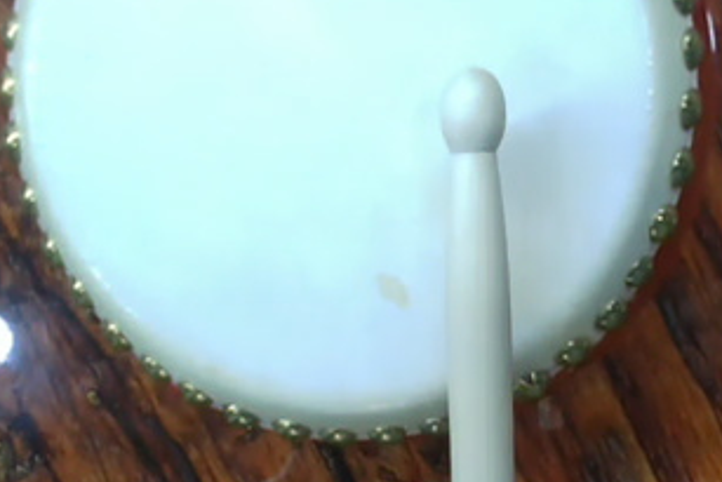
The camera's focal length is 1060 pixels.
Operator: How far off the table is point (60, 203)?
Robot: 11.2 centimeters.
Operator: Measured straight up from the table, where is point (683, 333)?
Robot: 0.0 centimeters.
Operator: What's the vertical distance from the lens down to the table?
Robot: 36.6 centimeters.
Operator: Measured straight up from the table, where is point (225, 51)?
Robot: 11.4 centimeters.
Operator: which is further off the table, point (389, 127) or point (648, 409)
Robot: Point (389, 127).
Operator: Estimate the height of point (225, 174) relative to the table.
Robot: 11.5 centimeters.
